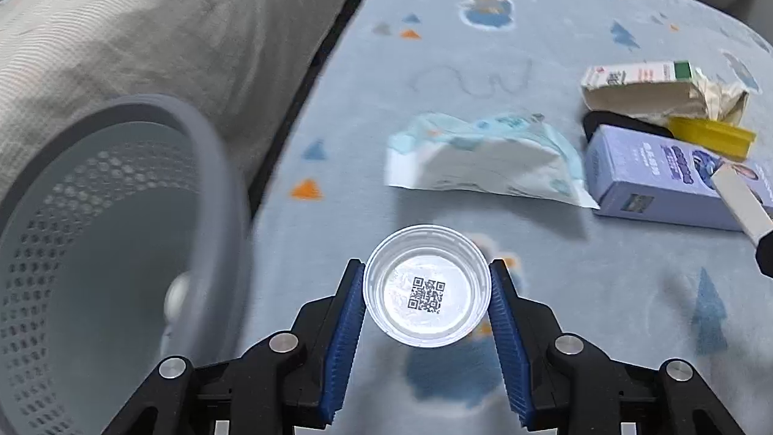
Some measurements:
(1) how far the grey perforated basket near (136,198) from the white wipes packet near (503,154)
[metres]
Solution: 0.310 metres
(2) How wide is the white wipes packet near (503,154), for grasping purposes? [metres]
Solution: 0.042 metres
(3) Check which of the purple box near (638,176) and the grey perforated basket is farther from the camera.
Solution: the grey perforated basket
(4) Can you tell how far the white wipes packet near (503,154) is from the camera? [metres]
Solution: 0.177 metres
